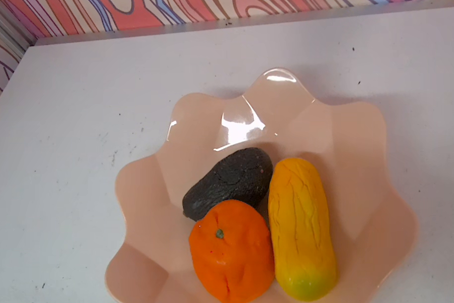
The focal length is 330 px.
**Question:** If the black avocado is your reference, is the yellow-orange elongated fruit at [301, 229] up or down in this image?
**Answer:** Down.

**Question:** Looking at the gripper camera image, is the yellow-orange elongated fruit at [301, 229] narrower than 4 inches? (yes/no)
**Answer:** Yes.

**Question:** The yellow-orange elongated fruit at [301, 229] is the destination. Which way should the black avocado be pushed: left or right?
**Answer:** Right.

